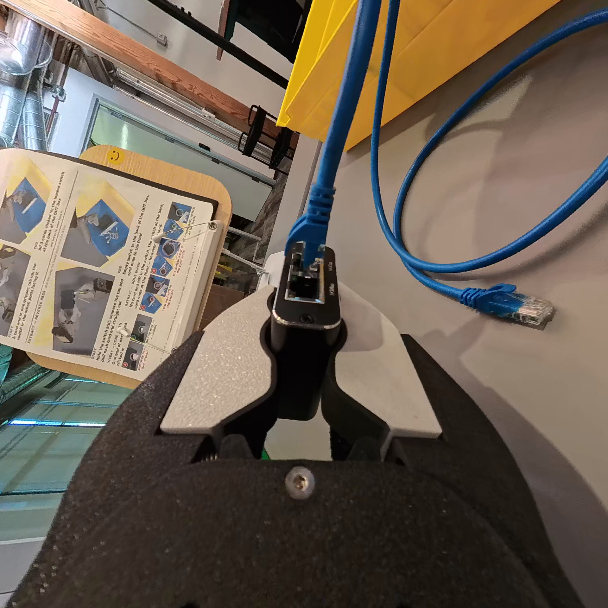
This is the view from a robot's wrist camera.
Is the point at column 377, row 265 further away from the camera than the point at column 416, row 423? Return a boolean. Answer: True
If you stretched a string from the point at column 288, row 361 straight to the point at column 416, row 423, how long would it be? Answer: A string stretched from the point at column 288, row 361 to the point at column 416, row 423 would measure 41 mm.
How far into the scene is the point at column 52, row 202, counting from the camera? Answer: The picture puts the point at column 52, row 202 at a depth of 371 mm.
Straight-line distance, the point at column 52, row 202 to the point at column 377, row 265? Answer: The point at column 52, row 202 and the point at column 377, row 265 sit about 468 mm from each other.
